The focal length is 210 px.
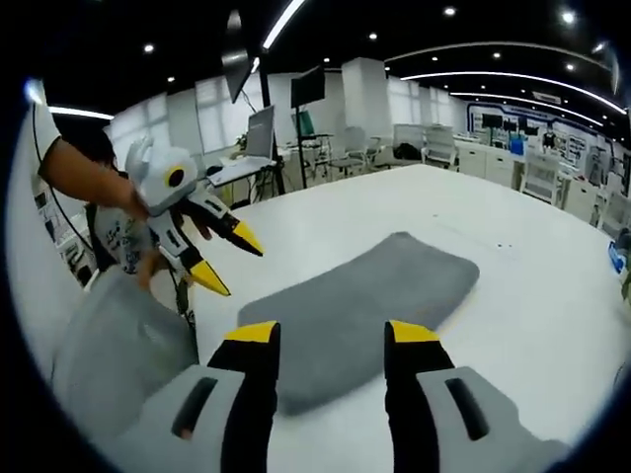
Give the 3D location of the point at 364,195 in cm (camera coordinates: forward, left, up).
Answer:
(71.1, -17.2, 14.6)

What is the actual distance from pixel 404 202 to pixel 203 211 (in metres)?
0.56

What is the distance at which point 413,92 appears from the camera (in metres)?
4.47

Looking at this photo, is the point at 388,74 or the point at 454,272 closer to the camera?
the point at 454,272

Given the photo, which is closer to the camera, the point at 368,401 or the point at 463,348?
the point at 368,401

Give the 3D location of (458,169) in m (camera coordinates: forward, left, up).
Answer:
(2.283, -1.958, 0.920)

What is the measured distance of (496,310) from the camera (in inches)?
8.50

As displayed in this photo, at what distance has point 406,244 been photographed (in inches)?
15.34

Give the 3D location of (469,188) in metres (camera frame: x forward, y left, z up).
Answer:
(0.674, -0.630, 0.197)

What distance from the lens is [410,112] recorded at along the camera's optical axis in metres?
4.70

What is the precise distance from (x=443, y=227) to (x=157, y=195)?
0.56m

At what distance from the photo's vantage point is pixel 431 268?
31.6 cm

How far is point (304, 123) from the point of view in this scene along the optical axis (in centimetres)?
177.3

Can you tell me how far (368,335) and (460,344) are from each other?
0.420 ft

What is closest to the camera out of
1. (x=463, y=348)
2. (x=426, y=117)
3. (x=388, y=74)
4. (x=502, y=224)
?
(x=463, y=348)

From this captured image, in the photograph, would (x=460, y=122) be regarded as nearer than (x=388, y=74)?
No

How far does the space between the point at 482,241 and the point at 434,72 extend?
19.612 feet

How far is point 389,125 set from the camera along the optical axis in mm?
4211

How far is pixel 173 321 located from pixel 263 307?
15.4cm

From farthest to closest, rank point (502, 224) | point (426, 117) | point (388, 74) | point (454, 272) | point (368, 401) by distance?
1. point (426, 117)
2. point (388, 74)
3. point (502, 224)
4. point (454, 272)
5. point (368, 401)

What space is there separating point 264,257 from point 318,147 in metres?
2.18

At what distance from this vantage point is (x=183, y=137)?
11.305 ft

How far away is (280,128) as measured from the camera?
14.198ft
